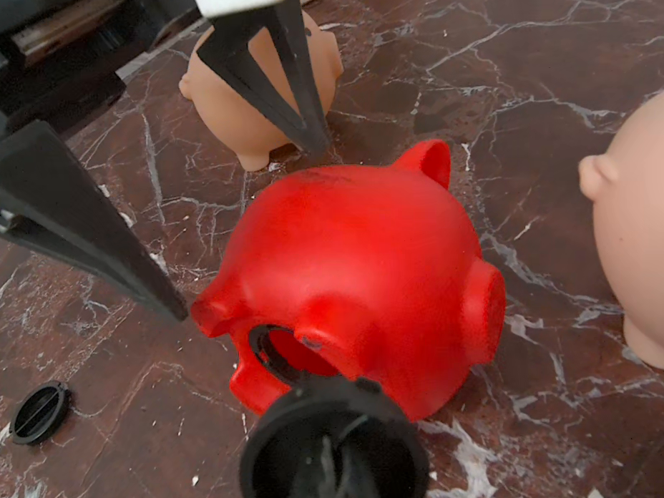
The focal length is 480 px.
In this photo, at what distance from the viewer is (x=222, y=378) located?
0.281 metres

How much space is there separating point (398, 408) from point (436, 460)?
5.48 inches

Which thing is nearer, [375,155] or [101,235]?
[101,235]

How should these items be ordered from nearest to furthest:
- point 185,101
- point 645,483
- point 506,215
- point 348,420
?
point 348,420 → point 645,483 → point 506,215 → point 185,101

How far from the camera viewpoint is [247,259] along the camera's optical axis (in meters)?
0.185

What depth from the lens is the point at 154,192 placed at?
1.391 ft

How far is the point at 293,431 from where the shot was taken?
0.094 m

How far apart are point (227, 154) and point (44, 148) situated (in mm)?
301

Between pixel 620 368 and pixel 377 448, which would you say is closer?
pixel 377 448

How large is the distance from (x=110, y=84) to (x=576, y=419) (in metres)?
0.229

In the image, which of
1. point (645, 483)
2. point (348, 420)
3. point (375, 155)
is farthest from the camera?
point (375, 155)

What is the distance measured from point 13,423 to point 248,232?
0.217 meters

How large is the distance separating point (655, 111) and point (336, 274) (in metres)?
0.128

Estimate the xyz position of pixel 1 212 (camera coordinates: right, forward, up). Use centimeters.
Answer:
(-10.8, 15.6, 1.2)

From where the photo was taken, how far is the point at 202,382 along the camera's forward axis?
0.930 ft

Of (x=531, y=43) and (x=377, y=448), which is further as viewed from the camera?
(x=531, y=43)

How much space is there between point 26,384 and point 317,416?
1.030 ft

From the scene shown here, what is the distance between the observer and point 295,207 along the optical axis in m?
0.183

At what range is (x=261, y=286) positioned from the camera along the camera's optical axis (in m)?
0.178

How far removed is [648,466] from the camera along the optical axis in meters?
0.193

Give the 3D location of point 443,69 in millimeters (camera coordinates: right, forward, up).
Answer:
(95, 397, 144)

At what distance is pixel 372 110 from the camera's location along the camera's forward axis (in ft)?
1.288

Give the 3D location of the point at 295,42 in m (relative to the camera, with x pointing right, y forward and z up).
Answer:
(-0.016, 0.199, 0.083)
